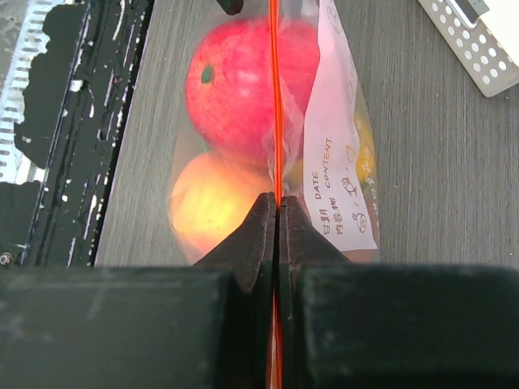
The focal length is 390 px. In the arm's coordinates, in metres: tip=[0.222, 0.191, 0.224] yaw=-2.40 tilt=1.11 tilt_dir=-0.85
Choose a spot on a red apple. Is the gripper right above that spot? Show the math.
Red apple: at (230, 83)
Going straight down, the gripper lands at: (272, 231)
Error right in the image ≈ -0.022 m
Error up in the image ≈ 0.056 m
Image right, in the arm's axes = (cos(yaw), sin(yaw)) = (cos(-2.40), sin(-2.40)) = (-0.737, -0.675)
Image up, in the arm's axes = (-sin(yaw), cos(yaw)) = (0.675, -0.737)
Move = error right · image right + error up · image up = -0.022 · (-0.737, -0.675) + 0.056 · (0.675, -0.737) = (0.054, -0.026) m
New position = tip + move = (0.222, 0.191) + (0.054, -0.026) = (0.276, 0.165) m
Length of the move = √(0.054² + (-0.026)²) = 0.060 m
Lined up (within 0.02 m)? 0.060 ≥ 0.02, so no
